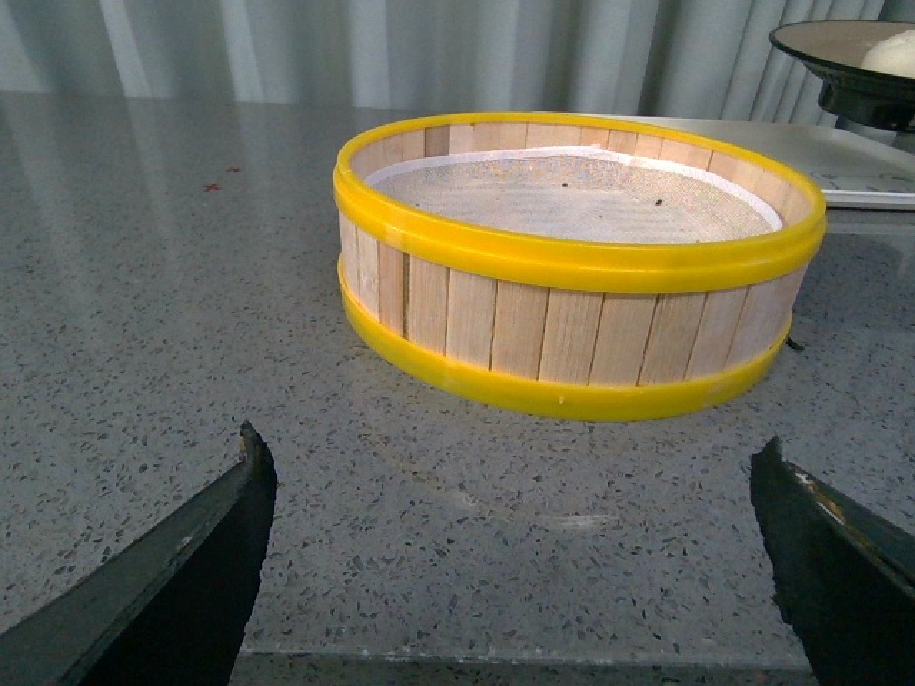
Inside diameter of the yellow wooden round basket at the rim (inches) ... 9
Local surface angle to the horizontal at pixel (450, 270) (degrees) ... 82
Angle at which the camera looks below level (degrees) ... 32
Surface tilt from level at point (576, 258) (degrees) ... 62
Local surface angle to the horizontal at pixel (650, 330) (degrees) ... 89
